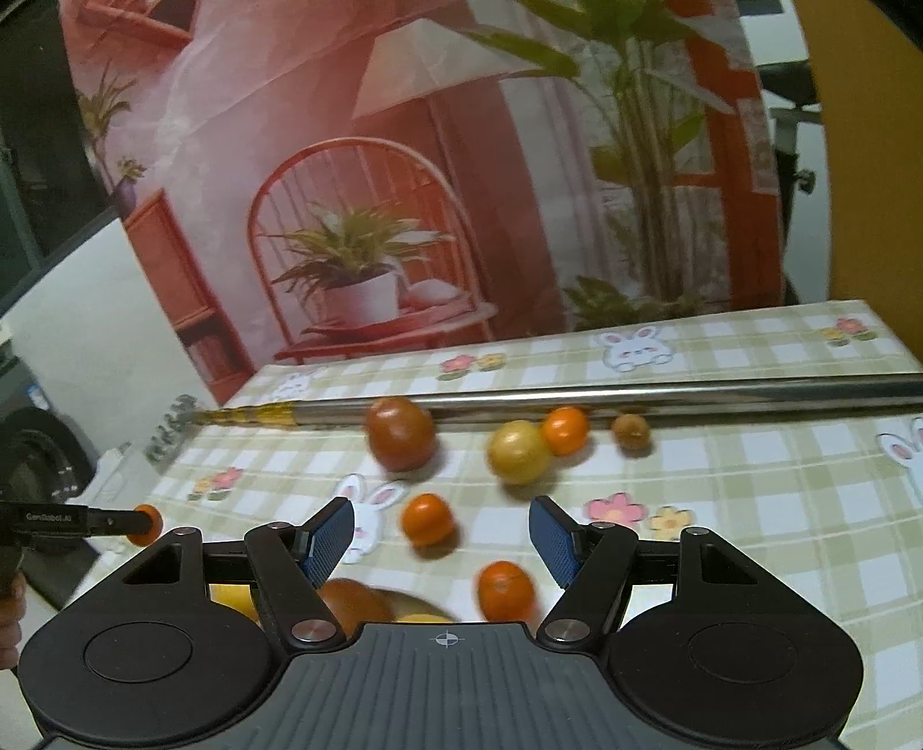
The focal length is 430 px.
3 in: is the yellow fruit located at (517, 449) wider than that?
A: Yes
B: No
B
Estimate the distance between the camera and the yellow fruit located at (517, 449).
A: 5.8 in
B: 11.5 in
B
